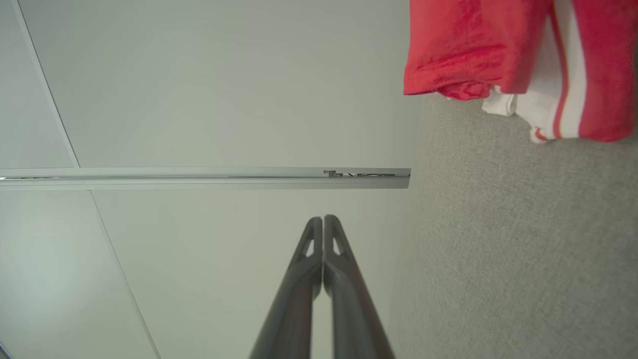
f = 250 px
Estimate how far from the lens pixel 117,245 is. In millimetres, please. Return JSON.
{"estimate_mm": 866}
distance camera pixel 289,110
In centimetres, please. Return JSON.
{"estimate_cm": 69.9}
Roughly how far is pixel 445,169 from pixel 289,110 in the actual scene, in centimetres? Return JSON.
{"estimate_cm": 51.0}
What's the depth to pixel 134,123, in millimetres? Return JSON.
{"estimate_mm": 722}
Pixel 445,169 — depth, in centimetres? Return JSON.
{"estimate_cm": 27.6}
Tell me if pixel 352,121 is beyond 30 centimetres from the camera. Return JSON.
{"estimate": true}
